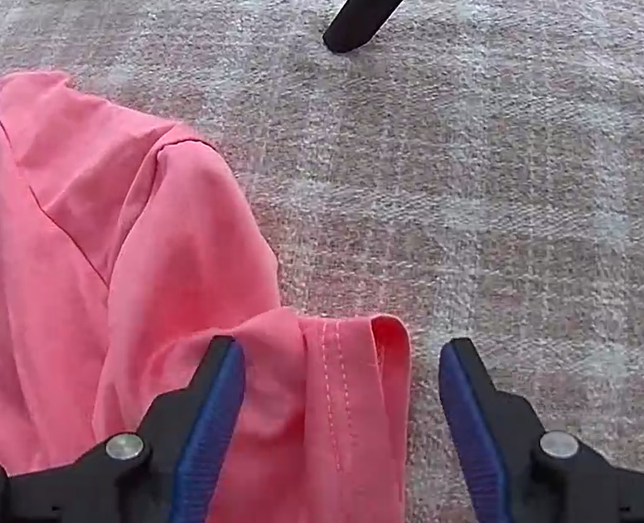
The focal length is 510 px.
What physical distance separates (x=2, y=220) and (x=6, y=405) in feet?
0.216

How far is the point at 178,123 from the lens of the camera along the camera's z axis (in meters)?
0.170

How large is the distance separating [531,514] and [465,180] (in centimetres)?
10.3

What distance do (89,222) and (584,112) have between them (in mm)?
169

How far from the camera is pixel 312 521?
0.120 m

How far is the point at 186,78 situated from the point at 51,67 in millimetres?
73

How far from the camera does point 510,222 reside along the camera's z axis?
14.3cm

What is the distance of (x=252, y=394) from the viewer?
0.130m

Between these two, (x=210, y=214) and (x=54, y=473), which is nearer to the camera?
(x=54, y=473)

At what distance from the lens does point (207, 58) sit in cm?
17.7

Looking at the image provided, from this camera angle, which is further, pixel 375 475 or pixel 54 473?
pixel 375 475

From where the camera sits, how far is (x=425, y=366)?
0.135 meters

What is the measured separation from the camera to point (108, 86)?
18.1cm

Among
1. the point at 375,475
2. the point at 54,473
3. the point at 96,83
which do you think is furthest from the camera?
the point at 96,83

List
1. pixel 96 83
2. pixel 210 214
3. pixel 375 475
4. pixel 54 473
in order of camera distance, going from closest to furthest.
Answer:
pixel 54 473
pixel 375 475
pixel 210 214
pixel 96 83

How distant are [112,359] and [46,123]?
0.097 m

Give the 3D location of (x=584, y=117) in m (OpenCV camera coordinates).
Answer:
(0.087, -0.046, 0.148)

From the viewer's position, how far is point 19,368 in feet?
0.477

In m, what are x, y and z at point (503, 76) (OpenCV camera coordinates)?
(0.061, -0.061, 0.156)

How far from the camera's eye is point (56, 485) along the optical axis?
75 millimetres

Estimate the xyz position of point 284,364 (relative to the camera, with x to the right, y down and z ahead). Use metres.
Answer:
(-0.010, 0.027, 0.130)

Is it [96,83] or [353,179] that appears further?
[96,83]

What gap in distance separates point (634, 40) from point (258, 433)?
187 millimetres
